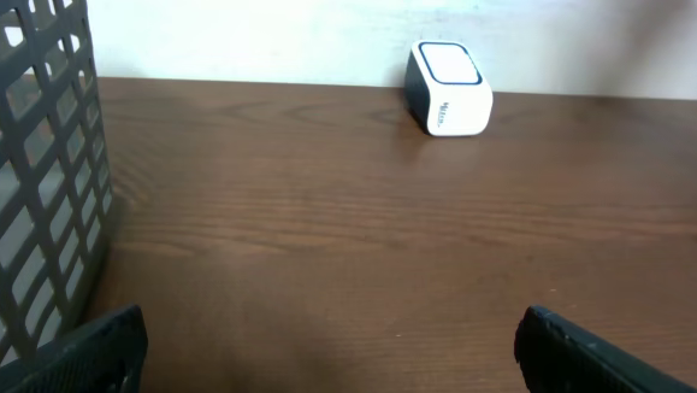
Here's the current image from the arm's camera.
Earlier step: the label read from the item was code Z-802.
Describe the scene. A small white and dark cube-shaped device sits near the back of a brown wooden surface, in front of a pale backdrop. A dark grey lattice-sided object stands at the left. Two black gripper fingers reach in from the lower corners.
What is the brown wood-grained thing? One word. Table
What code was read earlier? Z-802
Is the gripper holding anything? No, it's empty.
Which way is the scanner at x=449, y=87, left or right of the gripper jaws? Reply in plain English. The answer is right.
